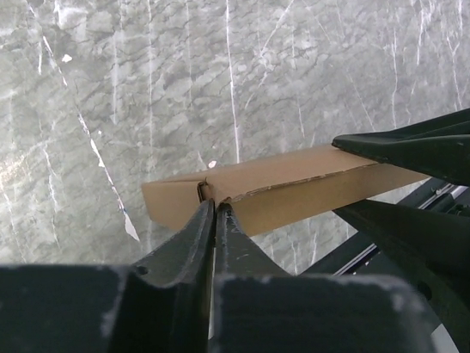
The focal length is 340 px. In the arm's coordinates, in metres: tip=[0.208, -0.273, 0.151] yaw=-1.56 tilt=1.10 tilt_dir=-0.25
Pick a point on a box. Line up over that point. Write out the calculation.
Box: pixel (275, 192)
Where the gripper would land: (171, 212)
Offset right in the picture: about 0.032 m
Offset up in the picture: about 0.010 m
Picture right, in the arm's axes = (cos(yaw), sin(yaw)) = (cos(-1.56), sin(-1.56)) = (0.011, -1.000)
Picture up, in the arm's axes = (-sin(yaw), cos(yaw)) = (1.000, 0.011)
Move = offset right * picture right + offset up * picture up = 0.032 * (0.011, -1.000) + 0.010 * (1.000, 0.011) = (0.010, -0.032) m
Target = tip + move = (0.208, -0.273) + (0.010, -0.032) = (0.218, -0.305) m
Length of the move = sqrt(0.010^2 + (-0.032)^2) = 0.034 m
Lined up to begin with (within 0.02 m)? 0.034 >= 0.02, so no
